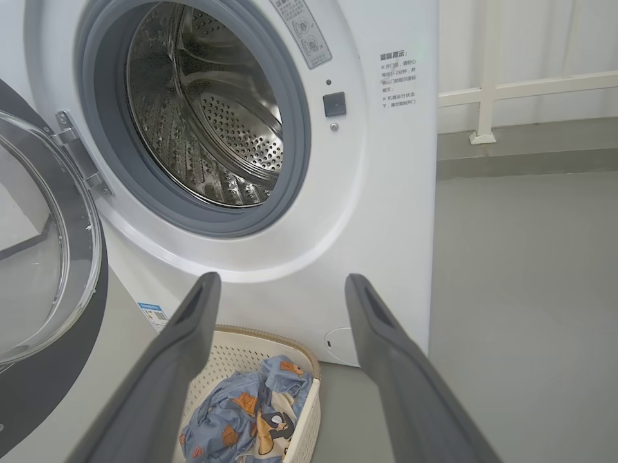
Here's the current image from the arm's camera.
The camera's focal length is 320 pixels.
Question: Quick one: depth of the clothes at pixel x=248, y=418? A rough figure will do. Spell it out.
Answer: four hundred forty-six millimetres

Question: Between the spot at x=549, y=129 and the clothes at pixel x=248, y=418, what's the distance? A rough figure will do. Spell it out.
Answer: one thousand two hundred thirteen millimetres

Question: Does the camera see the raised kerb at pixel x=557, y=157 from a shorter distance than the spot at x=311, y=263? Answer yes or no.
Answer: no

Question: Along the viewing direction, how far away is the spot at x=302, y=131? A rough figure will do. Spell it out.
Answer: three hundred forty-two millimetres

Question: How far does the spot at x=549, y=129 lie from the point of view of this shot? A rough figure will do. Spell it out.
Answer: one thousand seventy millimetres

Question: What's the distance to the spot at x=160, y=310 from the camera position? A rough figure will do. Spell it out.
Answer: six hundred twenty-five millimetres

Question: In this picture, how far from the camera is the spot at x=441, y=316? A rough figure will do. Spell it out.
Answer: six hundred thirty-six millimetres

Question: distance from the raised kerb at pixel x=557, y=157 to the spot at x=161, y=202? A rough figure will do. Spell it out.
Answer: one thousand one hundred eight millimetres

